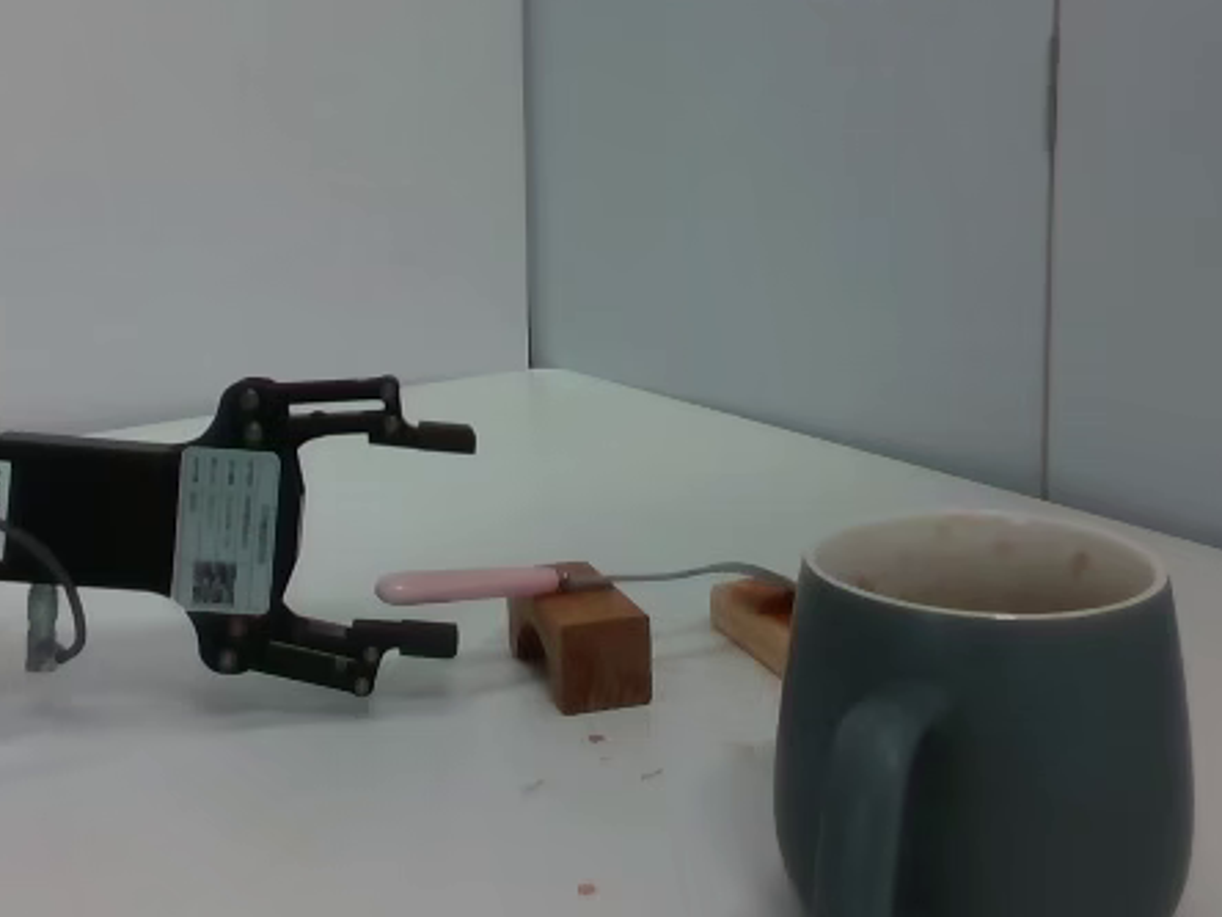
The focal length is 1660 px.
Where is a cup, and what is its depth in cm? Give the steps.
Location: (981, 722)
Endpoints: (777, 755), (1190, 755)
Size in the image = 1190 - 777 = 413 px
Physical size ≈ 8.8 cm
Distance = focal length * physical size / size in the image = 1660 * 8.8 / 413 = 35.4 cm
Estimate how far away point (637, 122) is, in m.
0.945
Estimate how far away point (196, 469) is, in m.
0.508
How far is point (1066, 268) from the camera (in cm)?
70.7
